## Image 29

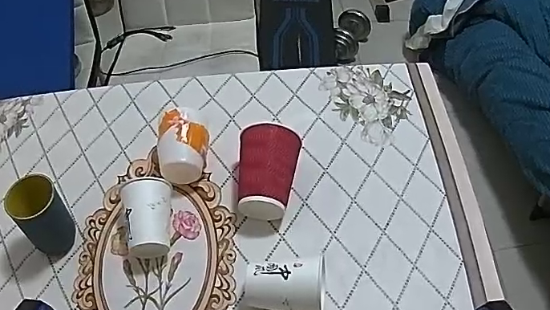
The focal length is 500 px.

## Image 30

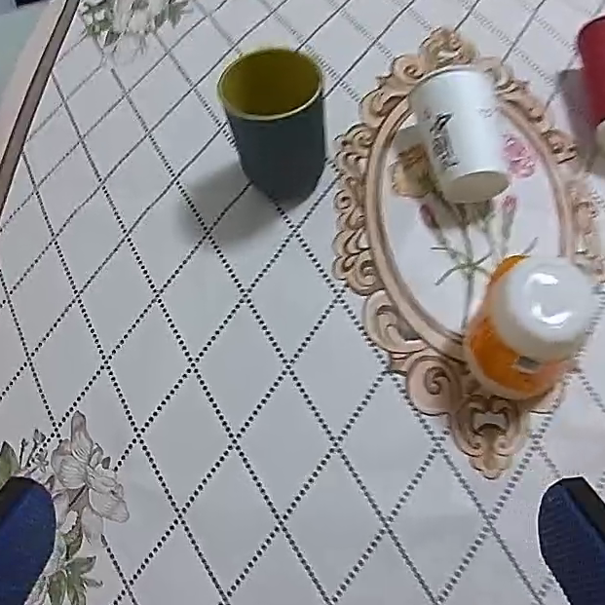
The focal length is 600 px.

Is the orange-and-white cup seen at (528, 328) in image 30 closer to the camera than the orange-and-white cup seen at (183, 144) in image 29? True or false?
true

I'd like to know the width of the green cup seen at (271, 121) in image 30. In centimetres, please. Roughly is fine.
7 cm

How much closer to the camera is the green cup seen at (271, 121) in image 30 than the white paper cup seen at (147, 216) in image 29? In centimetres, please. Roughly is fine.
24 cm

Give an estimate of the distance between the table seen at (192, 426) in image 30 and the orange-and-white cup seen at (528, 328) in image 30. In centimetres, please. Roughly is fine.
23 cm

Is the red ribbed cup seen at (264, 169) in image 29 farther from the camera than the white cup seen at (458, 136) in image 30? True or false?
true

